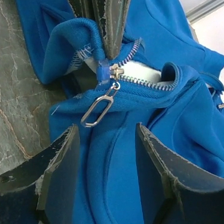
real distance the surface at [59, 212] to the metal slider at [115, 71] - 8.6 cm.
distance from camera to the metal slider at [115, 71] - 15.0 cm.
3D distance between the surface at [152, 189] and the surface at [143, 134] - 3.9 cm.
3D distance between the surface at [153, 208] and the surface at [148, 19] - 41.9 cm.
farther from viewpoint the surface at [15, 100] vs the surface at [152, 189] - The surface at [15, 100].
depth order the surface at [153, 208] vs the surface at [143, 134] - farther - The surface at [143, 134].
more distant of the surface at [59, 212] / the surface at [148, 19] - The surface at [148, 19].
the surface at [6, 84] range from camera - 19.7 cm.
